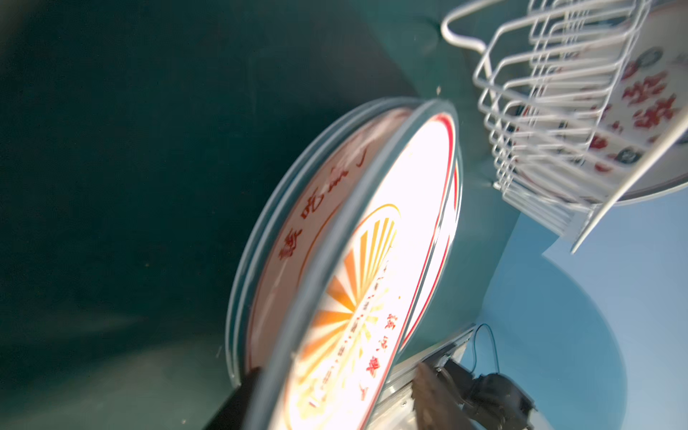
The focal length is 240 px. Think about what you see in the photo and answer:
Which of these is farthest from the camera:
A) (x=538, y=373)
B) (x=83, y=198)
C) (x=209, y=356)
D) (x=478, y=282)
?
(x=538, y=373)

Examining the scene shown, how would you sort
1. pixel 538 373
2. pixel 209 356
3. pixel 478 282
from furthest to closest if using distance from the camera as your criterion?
pixel 538 373
pixel 478 282
pixel 209 356

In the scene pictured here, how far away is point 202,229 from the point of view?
9.3 cm

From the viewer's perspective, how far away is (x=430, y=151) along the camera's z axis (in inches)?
5.55

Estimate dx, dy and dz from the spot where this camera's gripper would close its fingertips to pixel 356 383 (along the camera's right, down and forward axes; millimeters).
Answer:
(13, 44, 73)

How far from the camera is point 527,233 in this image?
66.5 centimetres

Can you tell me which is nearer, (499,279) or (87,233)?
(87,233)

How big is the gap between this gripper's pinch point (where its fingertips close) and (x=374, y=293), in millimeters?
69

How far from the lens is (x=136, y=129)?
0.070m

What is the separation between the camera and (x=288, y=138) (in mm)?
104

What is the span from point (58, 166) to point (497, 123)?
1.048 ft

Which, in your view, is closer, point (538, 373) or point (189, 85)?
point (189, 85)

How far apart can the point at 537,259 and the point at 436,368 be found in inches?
17.25

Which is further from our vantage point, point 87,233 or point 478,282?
point 478,282

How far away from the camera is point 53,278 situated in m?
0.069

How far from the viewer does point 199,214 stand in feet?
0.296

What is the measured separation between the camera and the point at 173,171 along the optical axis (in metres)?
0.080

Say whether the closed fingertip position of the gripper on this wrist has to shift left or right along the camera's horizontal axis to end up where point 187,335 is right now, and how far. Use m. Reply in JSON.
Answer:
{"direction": "left", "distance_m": 0.065}

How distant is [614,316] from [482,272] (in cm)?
33.5

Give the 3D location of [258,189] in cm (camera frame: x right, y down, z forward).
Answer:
(-3.5, -1.9, 10.3)

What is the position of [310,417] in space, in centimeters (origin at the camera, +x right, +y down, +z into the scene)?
(-1.4, 8.1, 11.6)

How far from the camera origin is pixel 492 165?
317 mm

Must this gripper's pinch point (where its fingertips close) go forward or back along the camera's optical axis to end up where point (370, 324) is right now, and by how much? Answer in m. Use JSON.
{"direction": "forward", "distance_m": 0.071}

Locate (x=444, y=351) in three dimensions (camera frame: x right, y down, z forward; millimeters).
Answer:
(226, 229, 515)

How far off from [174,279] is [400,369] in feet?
1.127

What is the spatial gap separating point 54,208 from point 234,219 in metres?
0.048
